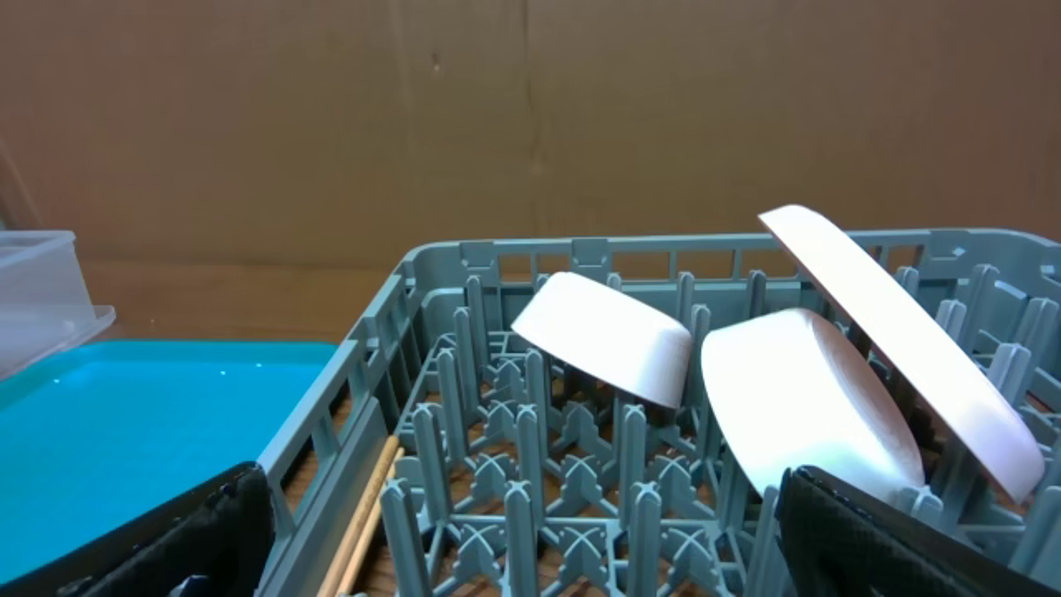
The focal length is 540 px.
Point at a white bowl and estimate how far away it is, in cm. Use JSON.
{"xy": [584, 322], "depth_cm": 30.9}
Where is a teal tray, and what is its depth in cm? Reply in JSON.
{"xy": [135, 415], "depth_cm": 42.6}
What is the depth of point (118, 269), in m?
0.75
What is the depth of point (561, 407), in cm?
37.7
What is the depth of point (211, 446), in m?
0.39
